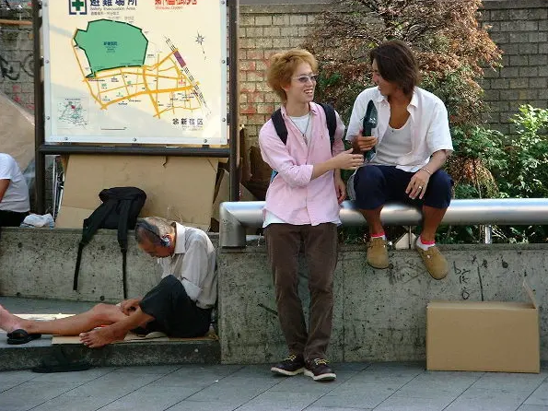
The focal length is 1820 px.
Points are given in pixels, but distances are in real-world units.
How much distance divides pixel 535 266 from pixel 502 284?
22 cm

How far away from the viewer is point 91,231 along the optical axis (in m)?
14.7

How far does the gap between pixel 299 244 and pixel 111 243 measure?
439cm

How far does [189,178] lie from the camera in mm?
15599

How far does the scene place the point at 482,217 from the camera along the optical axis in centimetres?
1065

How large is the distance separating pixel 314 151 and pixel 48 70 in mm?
6090

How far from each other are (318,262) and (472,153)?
23.8ft

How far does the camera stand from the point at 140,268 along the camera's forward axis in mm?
14544

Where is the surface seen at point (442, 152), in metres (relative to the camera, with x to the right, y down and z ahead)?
(0.96, -0.30, 10.43)

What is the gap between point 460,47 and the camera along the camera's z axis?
1806 centimetres

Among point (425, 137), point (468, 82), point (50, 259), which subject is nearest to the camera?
point (425, 137)

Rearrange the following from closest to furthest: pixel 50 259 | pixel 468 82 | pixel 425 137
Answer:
pixel 425 137 < pixel 50 259 < pixel 468 82

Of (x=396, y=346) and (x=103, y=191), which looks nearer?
(x=396, y=346)

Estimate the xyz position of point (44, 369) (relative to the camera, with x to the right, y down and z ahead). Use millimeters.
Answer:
(-1390, 996, 11046)

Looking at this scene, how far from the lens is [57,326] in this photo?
11524 mm

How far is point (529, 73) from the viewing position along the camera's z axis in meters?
20.5

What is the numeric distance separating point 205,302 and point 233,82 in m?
4.70

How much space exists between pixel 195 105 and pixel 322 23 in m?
3.77

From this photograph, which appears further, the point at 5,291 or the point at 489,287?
the point at 5,291

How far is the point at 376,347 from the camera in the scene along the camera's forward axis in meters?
11.0

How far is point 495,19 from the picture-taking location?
67.1ft

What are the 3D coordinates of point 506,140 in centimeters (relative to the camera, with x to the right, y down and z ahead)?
(250, -70, 1962)

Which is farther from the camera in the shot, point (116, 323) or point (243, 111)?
point (243, 111)
